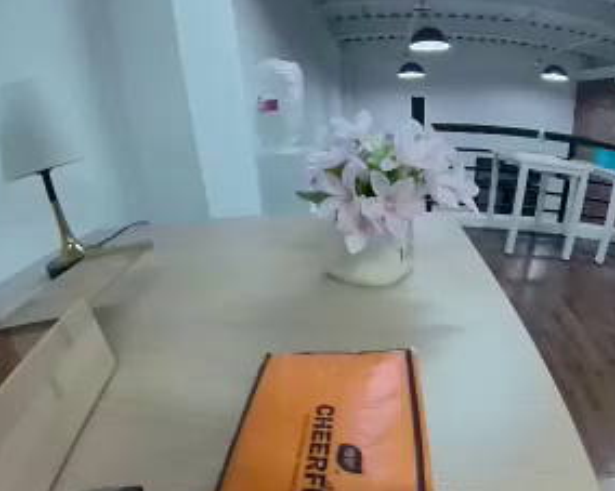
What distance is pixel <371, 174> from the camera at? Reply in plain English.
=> The camera sees pixel <371, 174> at a depth of 13.0 inches.
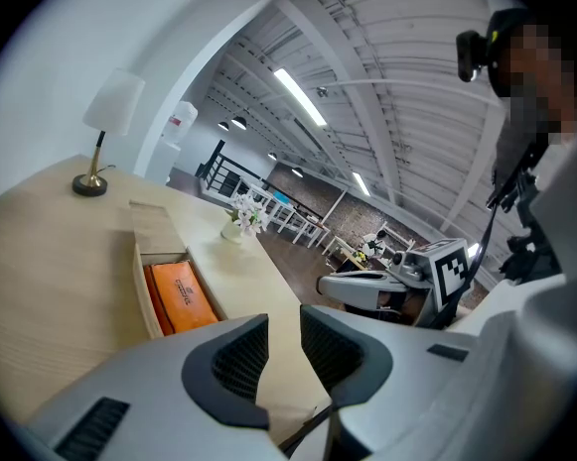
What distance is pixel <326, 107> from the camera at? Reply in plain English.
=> The camera sees pixel <326, 107> at a depth of 95.0 inches.
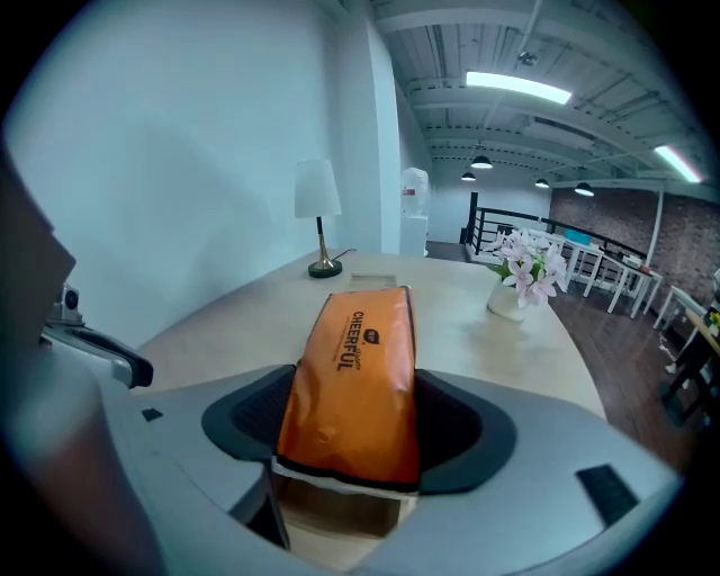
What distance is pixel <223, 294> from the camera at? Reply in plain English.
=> The camera sees pixel <223, 294> at a depth of 20.2 inches.
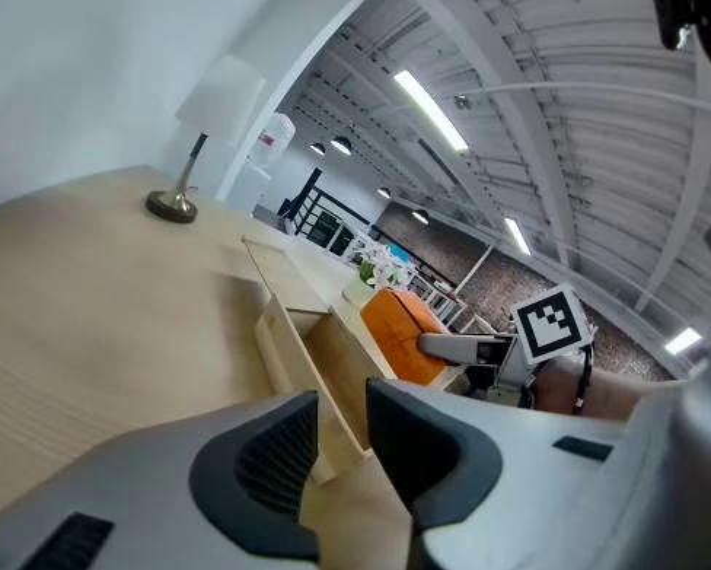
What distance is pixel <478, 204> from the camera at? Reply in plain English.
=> The camera sees pixel <478, 204> at a depth of 152.7 inches.
